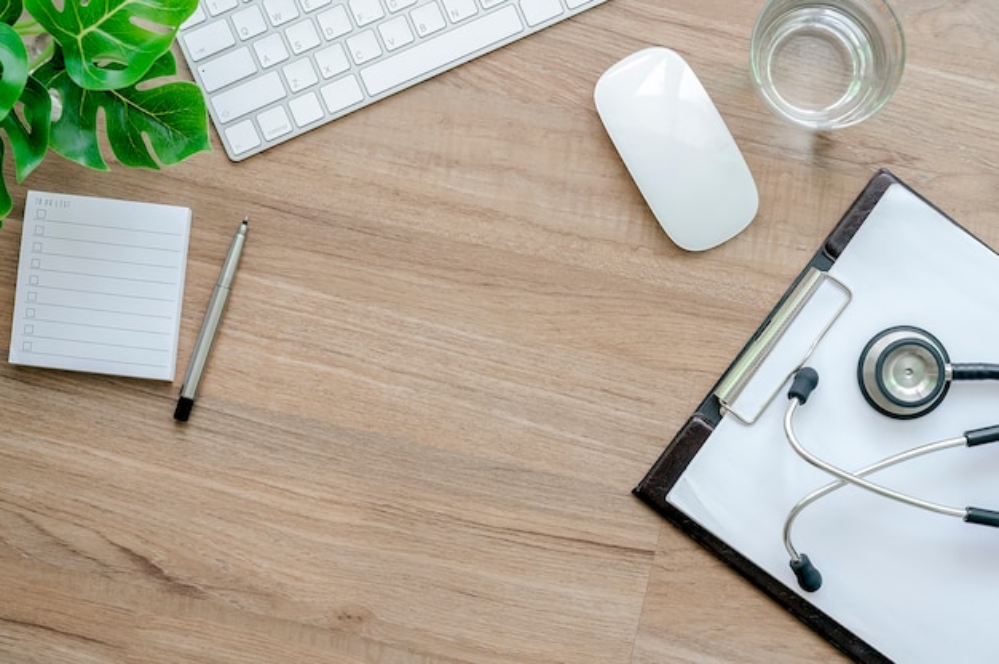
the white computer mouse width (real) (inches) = 2.3
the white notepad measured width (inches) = 3.6
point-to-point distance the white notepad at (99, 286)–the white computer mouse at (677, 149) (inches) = 12.8
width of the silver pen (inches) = 0.4
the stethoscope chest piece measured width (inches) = 1.9
